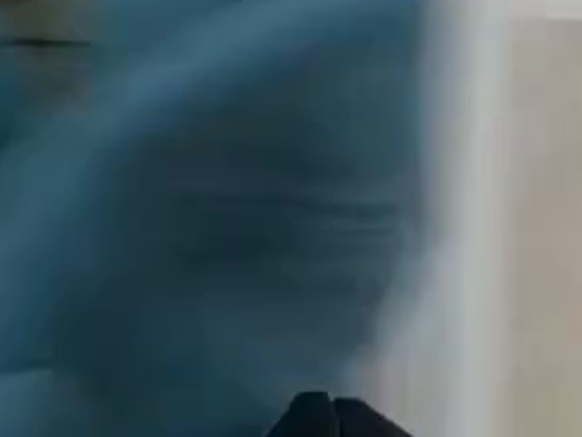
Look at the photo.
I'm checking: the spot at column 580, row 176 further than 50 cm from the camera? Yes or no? No.
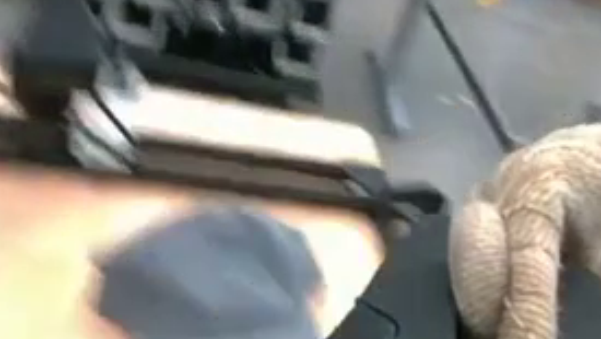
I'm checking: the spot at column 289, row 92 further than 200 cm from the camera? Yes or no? Yes.
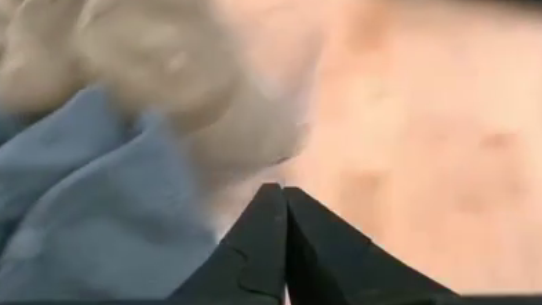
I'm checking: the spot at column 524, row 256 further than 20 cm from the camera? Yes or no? Yes.
